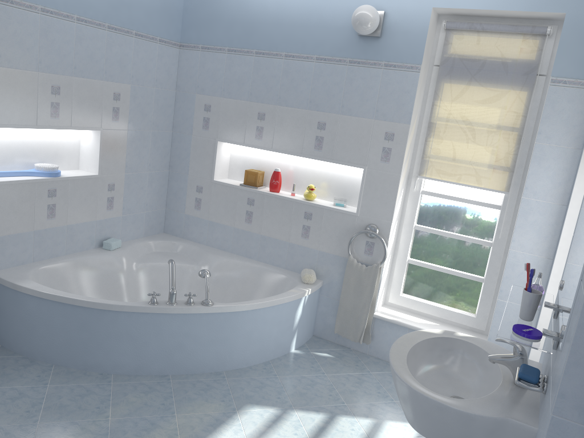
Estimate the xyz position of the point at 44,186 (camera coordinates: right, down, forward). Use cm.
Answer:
(-160, -21, 328)

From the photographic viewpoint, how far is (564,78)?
9.51ft

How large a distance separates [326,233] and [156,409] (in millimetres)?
1672

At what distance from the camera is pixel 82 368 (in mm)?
2983

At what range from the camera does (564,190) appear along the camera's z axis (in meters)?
2.97

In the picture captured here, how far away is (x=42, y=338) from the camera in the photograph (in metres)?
2.99

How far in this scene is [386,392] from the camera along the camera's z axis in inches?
127

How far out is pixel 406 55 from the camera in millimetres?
3288

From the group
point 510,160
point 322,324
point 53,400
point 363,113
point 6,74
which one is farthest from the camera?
point 322,324

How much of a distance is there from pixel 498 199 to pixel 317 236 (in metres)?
1.27

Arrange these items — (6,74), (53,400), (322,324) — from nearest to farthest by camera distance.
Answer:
(53,400)
(6,74)
(322,324)

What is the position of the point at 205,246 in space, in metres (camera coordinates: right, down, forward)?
(-0.72, 0.23, 4.21)

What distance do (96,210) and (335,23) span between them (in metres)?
2.17

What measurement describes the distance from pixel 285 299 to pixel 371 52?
5.73 feet

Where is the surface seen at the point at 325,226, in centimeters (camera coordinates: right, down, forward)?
(25, 5, 371)

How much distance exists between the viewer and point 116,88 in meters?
3.62

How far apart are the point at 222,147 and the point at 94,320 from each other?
1765 mm

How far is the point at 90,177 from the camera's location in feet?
11.8

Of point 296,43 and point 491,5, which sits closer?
point 491,5

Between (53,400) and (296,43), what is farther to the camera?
(296,43)

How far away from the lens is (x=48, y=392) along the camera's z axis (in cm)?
273

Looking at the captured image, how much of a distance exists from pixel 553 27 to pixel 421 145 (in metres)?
1.05

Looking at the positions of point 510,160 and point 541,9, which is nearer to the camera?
point 541,9
